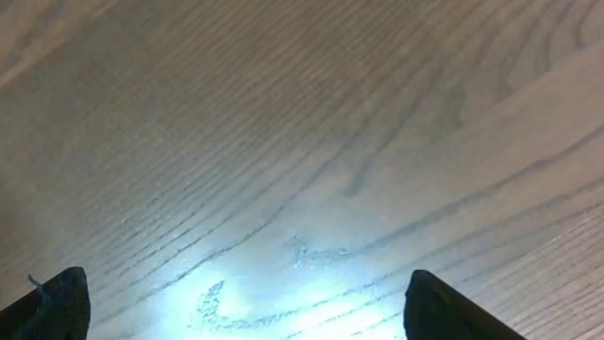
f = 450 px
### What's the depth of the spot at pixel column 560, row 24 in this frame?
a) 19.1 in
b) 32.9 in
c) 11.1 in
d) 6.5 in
c

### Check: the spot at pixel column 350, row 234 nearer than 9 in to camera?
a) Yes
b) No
b

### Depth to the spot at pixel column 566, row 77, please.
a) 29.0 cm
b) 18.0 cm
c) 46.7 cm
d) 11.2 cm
a

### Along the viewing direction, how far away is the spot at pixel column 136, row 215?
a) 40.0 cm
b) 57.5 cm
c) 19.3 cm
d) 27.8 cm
d

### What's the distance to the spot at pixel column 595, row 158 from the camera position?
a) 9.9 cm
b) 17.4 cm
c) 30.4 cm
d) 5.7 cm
c

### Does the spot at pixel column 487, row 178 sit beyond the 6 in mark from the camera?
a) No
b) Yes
b

